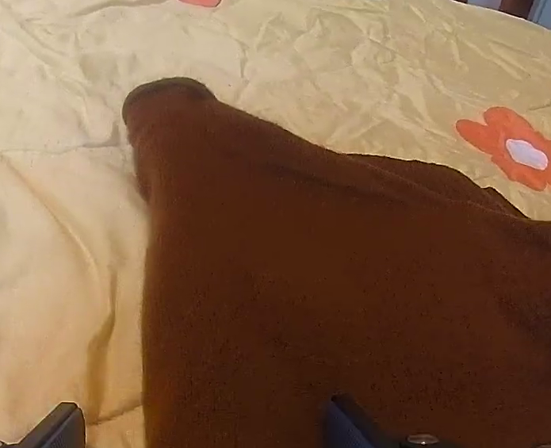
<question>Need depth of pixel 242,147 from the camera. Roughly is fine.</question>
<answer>23 cm</answer>
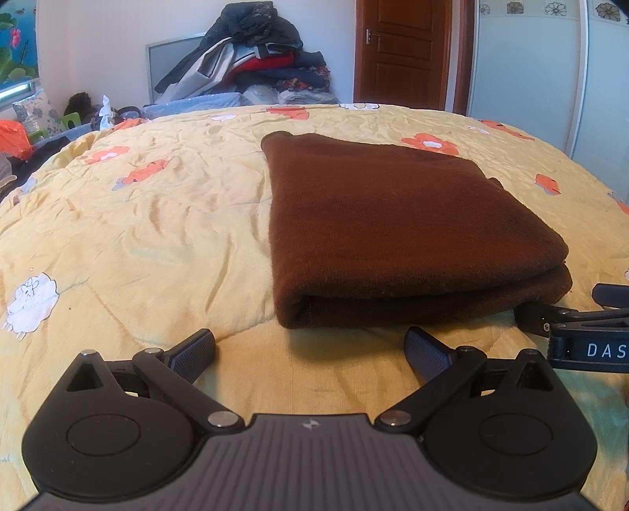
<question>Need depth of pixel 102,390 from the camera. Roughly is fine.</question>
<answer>6 cm</answer>
